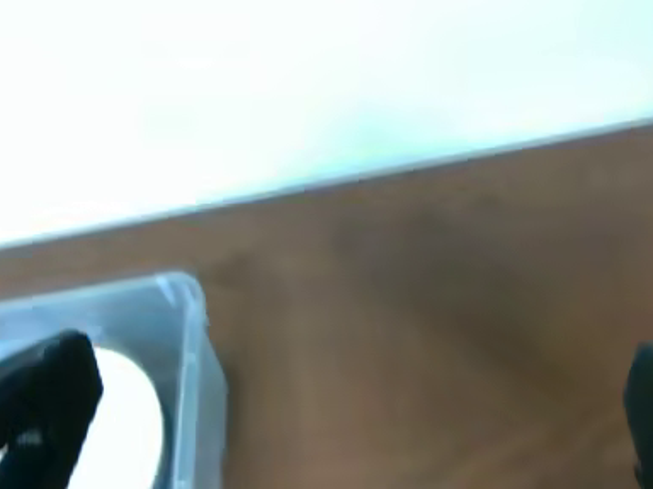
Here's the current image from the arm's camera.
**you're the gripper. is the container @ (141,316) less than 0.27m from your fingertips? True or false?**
False

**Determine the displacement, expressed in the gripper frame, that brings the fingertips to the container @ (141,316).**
Left 0.172m, down 0.211m and forward 0.283m

